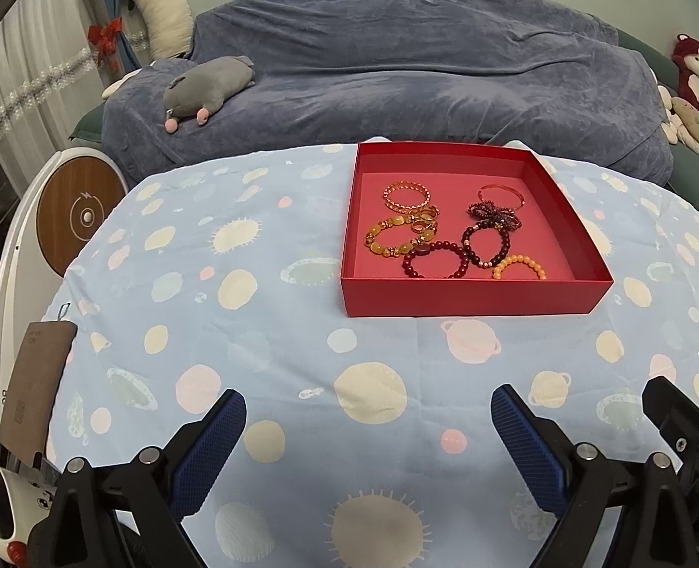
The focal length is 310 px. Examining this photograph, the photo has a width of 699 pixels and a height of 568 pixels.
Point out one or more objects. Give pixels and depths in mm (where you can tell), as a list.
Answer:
- brown tag (33,385)
- beaded bracelets (438,260)
- red tray (470,300): 231 mm

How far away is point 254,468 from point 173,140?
1.10 meters

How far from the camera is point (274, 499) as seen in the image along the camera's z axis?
6.72 inches

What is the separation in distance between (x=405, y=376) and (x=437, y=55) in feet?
4.08

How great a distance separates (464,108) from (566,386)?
0.84 m

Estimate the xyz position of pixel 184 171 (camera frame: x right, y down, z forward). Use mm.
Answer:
(-325, -224, 515)

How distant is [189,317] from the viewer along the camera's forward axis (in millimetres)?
281

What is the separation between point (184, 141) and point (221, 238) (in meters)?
0.80

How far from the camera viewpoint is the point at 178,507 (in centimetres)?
5.4

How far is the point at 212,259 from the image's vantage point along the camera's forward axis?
33.2cm

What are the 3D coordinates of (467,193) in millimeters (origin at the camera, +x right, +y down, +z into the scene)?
(149, -117, 361)

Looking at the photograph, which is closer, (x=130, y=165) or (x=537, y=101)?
(x=537, y=101)

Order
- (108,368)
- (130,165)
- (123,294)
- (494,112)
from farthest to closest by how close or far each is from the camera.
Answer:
(130,165) → (494,112) → (123,294) → (108,368)

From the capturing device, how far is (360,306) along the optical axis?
0.25 metres

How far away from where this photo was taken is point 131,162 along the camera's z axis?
913mm

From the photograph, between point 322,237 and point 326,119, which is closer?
point 322,237

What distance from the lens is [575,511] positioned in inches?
1.49

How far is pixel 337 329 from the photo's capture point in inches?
10.07
